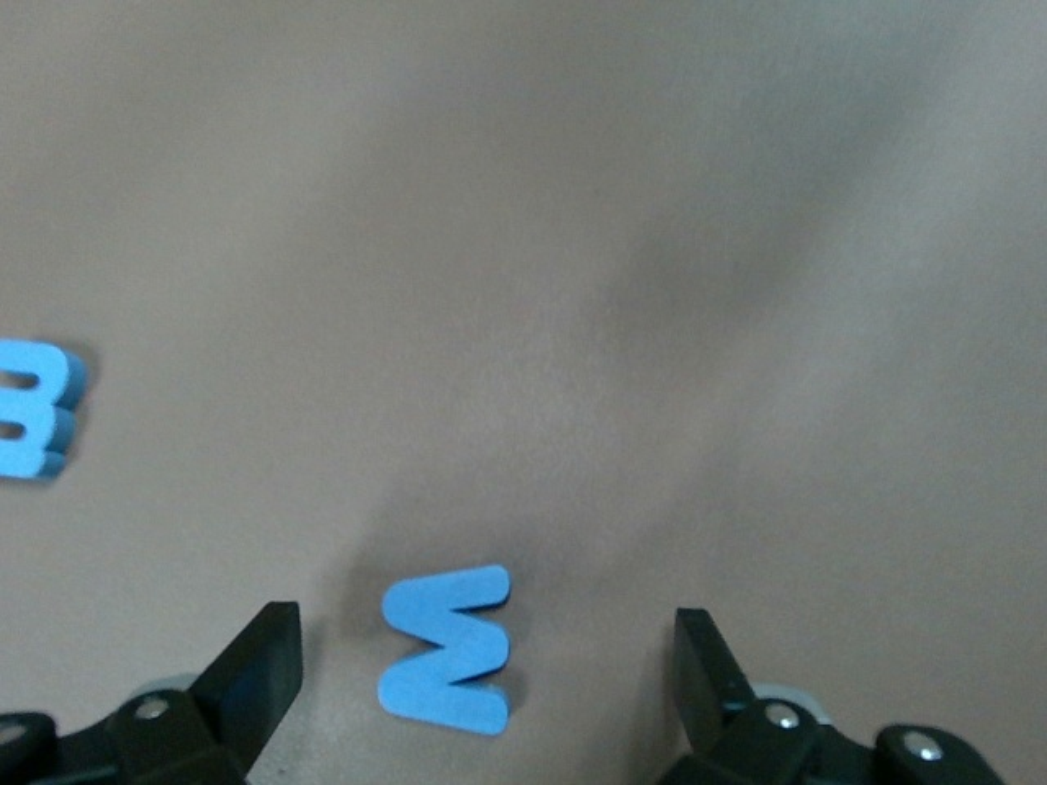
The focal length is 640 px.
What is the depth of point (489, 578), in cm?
15.6
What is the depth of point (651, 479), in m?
0.17
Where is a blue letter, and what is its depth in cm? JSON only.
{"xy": [419, 687], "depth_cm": 15.1}
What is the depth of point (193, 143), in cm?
19.5
